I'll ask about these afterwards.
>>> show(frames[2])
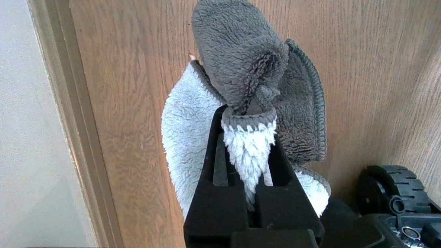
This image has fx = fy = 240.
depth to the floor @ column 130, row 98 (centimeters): 46.9
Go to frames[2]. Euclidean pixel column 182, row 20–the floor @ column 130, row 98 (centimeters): 17.9
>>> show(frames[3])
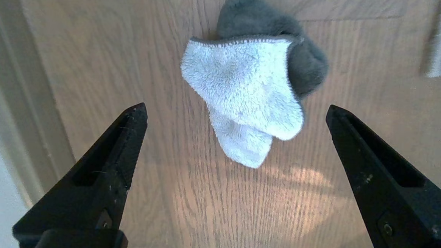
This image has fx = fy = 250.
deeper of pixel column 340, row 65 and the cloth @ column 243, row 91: pixel column 340, row 65
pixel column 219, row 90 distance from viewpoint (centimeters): 18.7
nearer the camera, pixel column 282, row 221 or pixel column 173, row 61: pixel column 173, row 61
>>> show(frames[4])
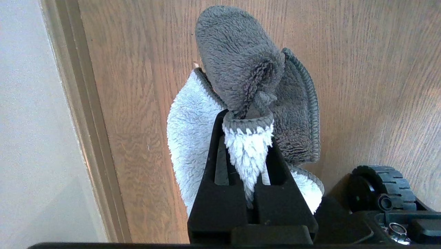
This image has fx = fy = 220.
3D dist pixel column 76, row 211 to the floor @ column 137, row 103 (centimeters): 23.7
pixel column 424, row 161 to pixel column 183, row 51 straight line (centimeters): 60.8
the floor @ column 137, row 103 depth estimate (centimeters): 47.0
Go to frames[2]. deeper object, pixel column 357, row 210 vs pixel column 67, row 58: pixel column 357, row 210
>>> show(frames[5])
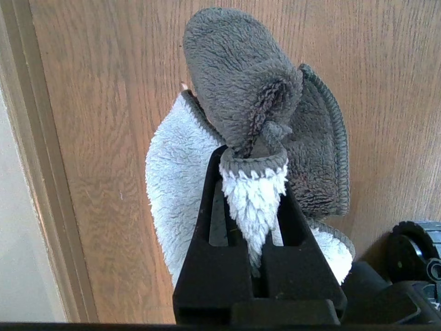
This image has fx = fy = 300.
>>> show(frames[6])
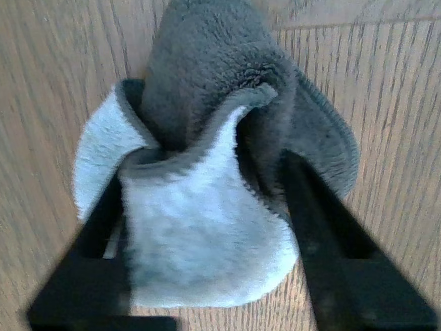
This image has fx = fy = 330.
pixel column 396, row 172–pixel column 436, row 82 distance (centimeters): 4.9
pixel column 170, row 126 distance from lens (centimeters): 13.4
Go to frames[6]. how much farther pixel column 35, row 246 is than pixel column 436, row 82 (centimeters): 4.5
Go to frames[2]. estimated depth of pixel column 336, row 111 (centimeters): 48.8
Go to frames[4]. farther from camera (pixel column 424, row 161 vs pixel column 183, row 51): pixel column 424, row 161
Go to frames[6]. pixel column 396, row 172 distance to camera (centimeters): 19.1
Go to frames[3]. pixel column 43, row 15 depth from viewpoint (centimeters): 24.7
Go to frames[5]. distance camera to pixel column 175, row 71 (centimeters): 43.4
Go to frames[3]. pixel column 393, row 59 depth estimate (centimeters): 23.3
